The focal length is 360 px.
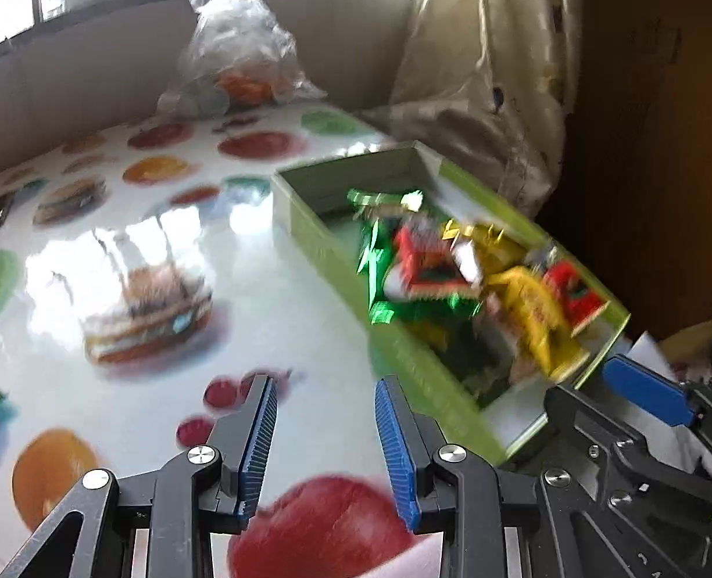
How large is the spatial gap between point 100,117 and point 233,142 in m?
0.290

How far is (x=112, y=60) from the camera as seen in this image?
378mm

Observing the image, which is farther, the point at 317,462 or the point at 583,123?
the point at 583,123

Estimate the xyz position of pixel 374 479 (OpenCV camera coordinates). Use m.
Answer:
(0.010, 0.089, 0.150)

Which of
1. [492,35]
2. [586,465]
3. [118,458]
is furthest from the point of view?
[492,35]

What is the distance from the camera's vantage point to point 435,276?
0.564ft

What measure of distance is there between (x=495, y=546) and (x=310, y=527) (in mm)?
111

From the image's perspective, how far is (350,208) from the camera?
0.946 feet

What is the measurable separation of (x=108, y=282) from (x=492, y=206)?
0.298 metres

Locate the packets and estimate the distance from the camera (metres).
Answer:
(433, 273), 0.173 metres

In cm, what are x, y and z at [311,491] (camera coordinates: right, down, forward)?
(-1.8, 9.2, 14.3)

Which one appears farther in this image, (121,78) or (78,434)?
(121,78)

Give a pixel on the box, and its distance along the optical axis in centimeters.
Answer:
[418,366], 16.8 centimeters

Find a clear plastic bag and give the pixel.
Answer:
[238,58]

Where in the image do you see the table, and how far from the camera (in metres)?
[93, 267], 0.220 metres

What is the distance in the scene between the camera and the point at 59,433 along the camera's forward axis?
133 millimetres

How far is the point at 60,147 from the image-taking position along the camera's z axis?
380mm

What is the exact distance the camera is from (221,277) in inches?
8.90

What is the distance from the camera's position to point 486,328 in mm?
203

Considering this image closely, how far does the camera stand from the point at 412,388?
7.13 inches

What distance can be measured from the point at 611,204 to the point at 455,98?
0.461m
